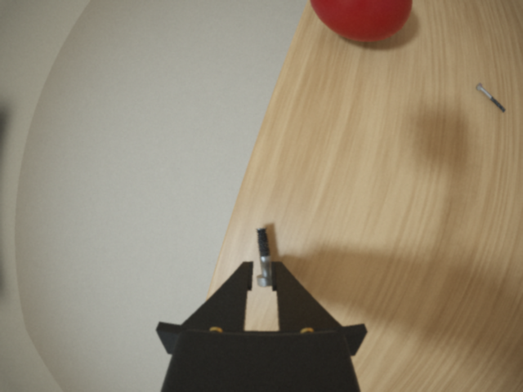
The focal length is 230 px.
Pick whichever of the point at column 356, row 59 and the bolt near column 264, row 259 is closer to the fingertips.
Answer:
the bolt near column 264, row 259
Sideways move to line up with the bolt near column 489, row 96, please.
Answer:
0.170 m to the right
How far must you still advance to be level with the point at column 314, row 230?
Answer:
around 0.011 m
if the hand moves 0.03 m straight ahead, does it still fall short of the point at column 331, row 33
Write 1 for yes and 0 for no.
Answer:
1
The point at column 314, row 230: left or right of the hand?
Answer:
right
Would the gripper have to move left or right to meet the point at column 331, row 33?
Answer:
right
